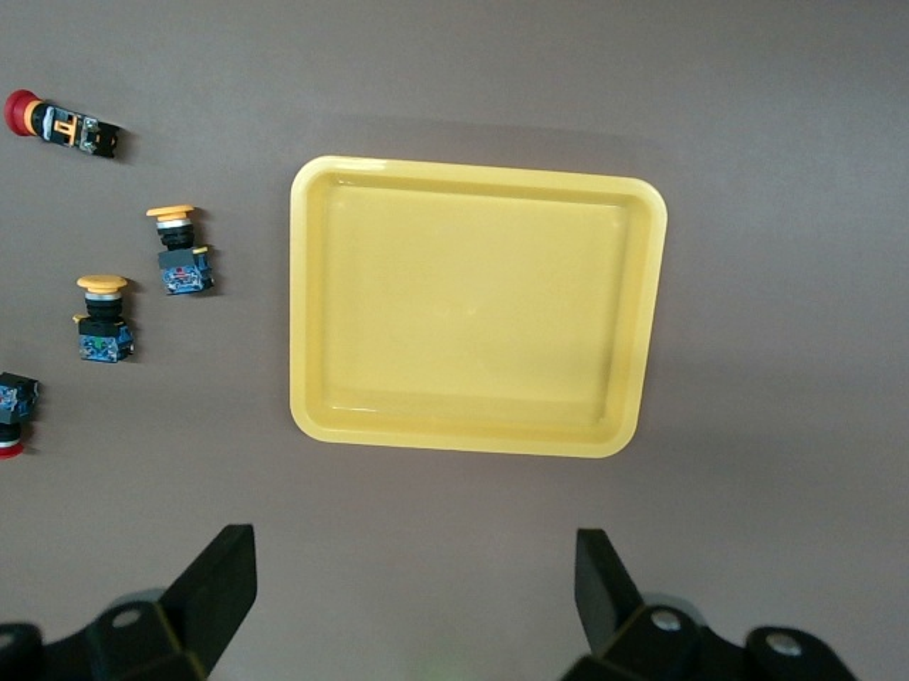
Shift the hand to face the yellow tray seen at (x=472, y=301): how much over and up or down? A rough figure will do. -> 3 cm right / 6 cm up
Looking down the gripper's axis, how far ahead of the tips is the yellow tray? A rough figure will do. -> 37 cm
